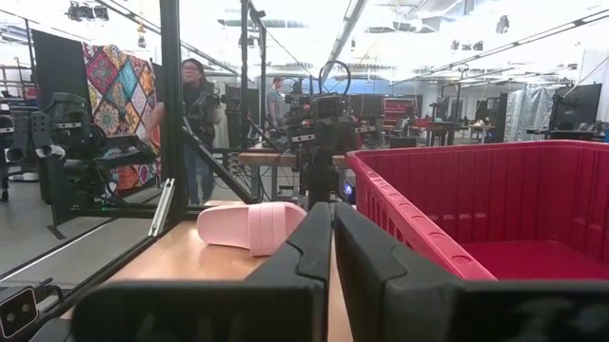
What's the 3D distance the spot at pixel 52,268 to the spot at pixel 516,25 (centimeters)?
approx 736.9 centimeters
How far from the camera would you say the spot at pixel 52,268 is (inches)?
The depth is 90.5 inches.
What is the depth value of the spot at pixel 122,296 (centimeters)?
3.2 centimeters or so.
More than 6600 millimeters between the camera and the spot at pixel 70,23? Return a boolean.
False
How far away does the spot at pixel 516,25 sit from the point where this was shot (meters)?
Around 5.486 meters.
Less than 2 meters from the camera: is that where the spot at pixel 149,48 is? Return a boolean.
False
